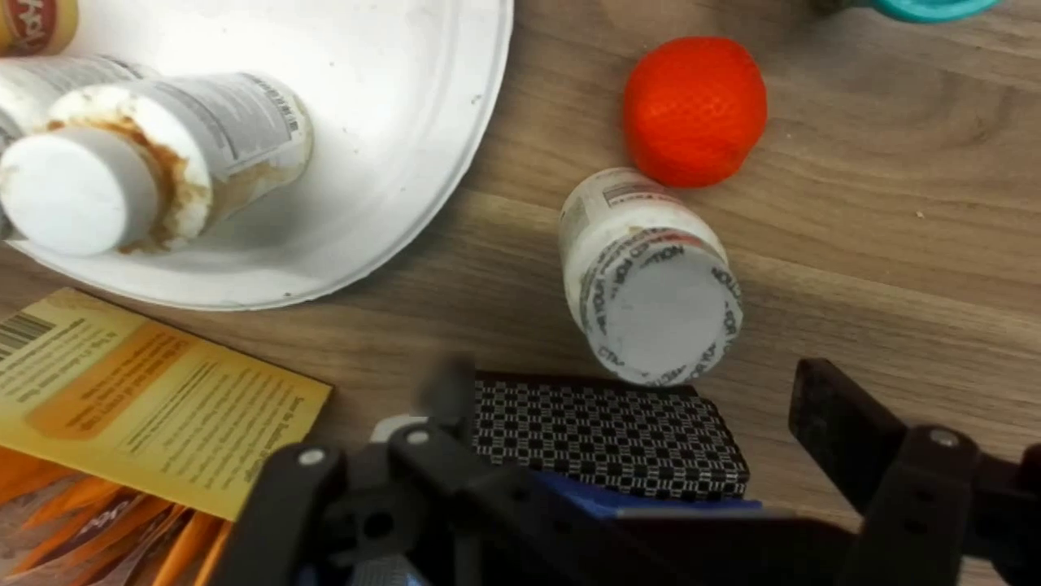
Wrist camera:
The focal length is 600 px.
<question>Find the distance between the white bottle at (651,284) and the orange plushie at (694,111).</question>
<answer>6.1 cm</answer>
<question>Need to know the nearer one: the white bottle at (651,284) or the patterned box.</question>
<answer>the white bottle</answer>
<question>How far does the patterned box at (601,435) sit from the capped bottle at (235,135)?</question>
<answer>14.7 cm</answer>
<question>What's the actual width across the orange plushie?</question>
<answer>4.3 cm</answer>
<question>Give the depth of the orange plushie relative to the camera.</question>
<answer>16.8 cm</answer>
